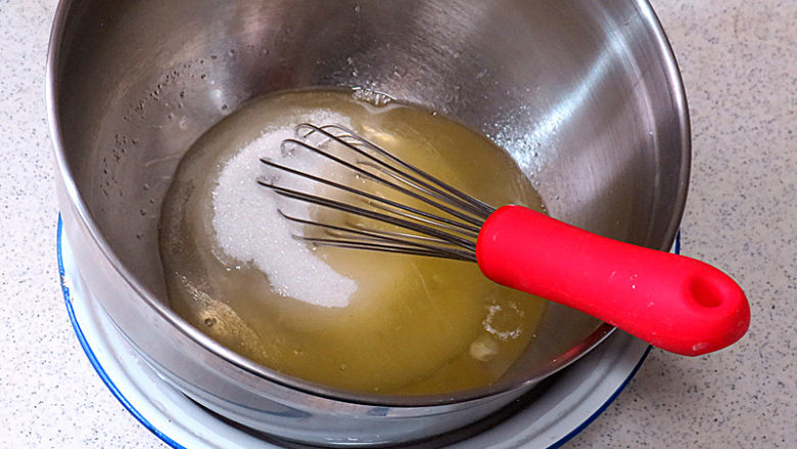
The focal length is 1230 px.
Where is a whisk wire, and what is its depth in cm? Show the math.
Position in the image: (380, 208)
Opposite edges: (262, 159), (476, 236)
Apparent size = sqrt((476 - 262)^2 + (236 - 159)^2) = 227 px
Physical size: about 11.5 cm
Distance from the camera = focal length * physical size / apparent size = 1230 * 11.5 / 227 = 62.3 cm
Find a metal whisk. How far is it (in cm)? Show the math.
Position in the image: (519, 247)
Opposite edges: (262, 161), (744, 328)
Apparent size = sqrt((744 - 262)^2 + (328 - 161)^2) = 510 px
Physical size: about 21.3 cm
Distance from the camera = focal length * physical size / apparent size = 1230 * 21.3 / 510 = 51.4 cm
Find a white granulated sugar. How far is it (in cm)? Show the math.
Position in the image: (268, 228)
Opposite edges: (249, 144), (307, 302)
Apparent size = sqrt((307 - 249)^2 + (302 - 144)^2) = 168 px
Physical size: about 8.8 cm
Distance from the camera = focal length * physical size / apparent size = 1230 * 8.8 / 168 = 64.4 cm
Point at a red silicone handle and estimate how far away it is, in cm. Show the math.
Position in the image: (615, 281)
Opposite edges: (480, 234), (746, 326)
Apparent size = sqrt((746 - 480)^2 + (326 - 234)^2) = 281 px
Physical size: about 11.2 cm
Distance from the camera = focal length * physical size / apparent size = 1230 * 11.2 / 281 = 49.0 cm
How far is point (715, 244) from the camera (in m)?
0.646
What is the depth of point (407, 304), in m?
0.629
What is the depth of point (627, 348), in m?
0.582
